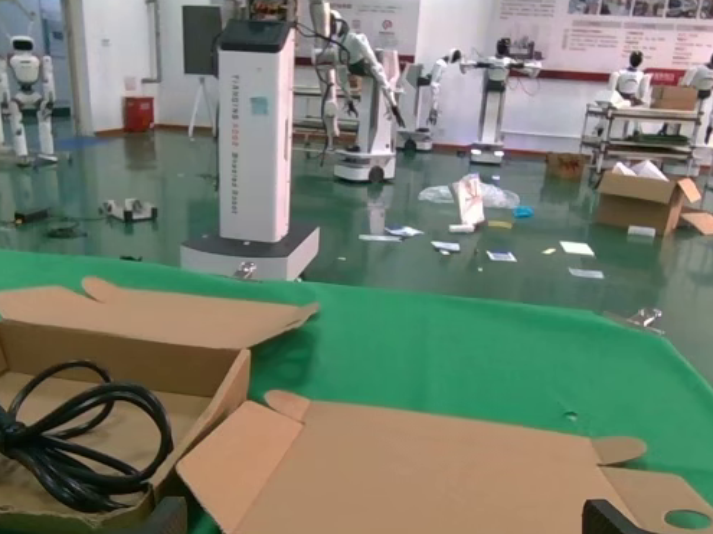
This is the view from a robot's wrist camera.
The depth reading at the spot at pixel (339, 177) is 5.66 m.
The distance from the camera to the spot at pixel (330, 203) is 4.67 m.
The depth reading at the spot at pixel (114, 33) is 6.54 m.
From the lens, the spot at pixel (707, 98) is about 5.83 m away.
